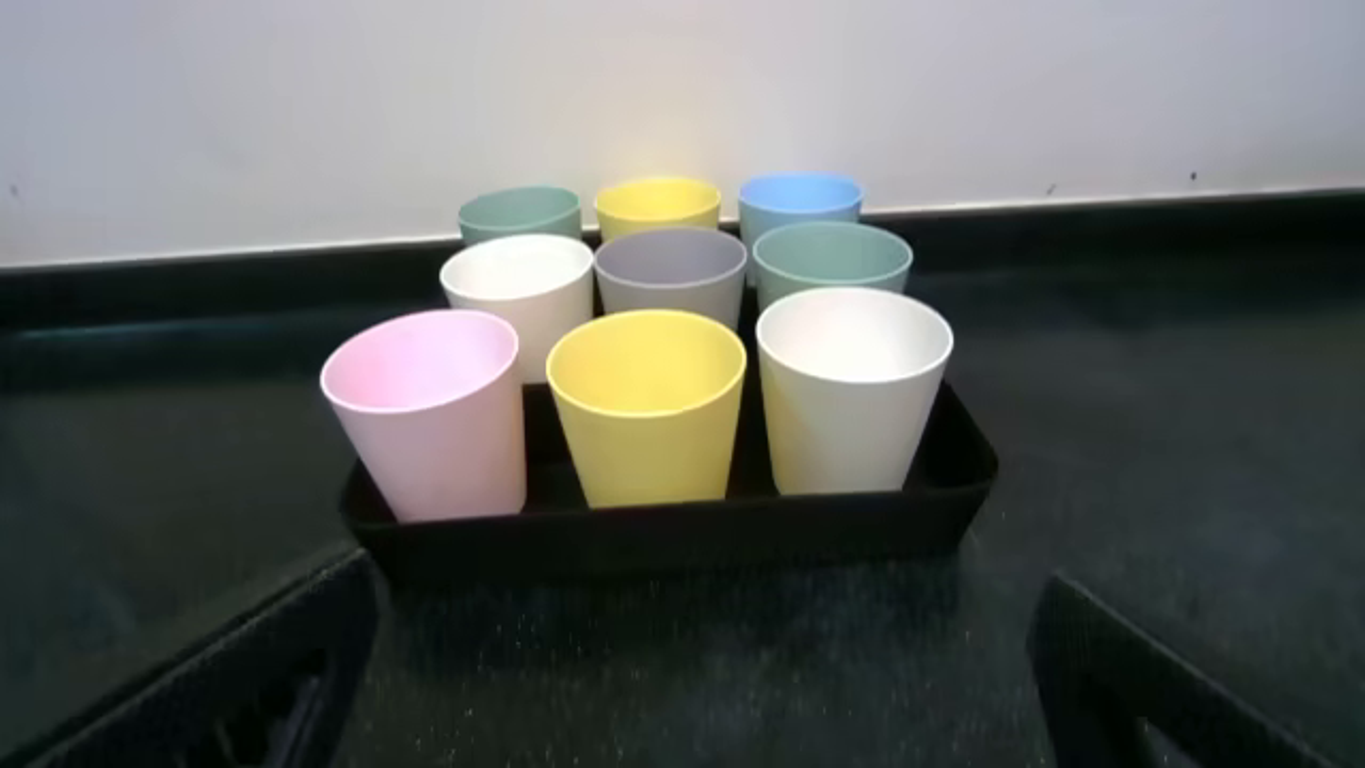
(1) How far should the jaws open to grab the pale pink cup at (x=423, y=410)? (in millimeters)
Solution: 71 millimeters
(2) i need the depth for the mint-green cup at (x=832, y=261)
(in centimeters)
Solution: 36 centimeters
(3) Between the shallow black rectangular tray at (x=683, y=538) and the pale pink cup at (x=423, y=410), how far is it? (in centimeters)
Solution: 11 centimeters
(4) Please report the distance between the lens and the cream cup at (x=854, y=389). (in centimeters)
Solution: 25 centimeters
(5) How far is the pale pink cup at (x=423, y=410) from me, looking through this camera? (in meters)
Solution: 0.24 meters
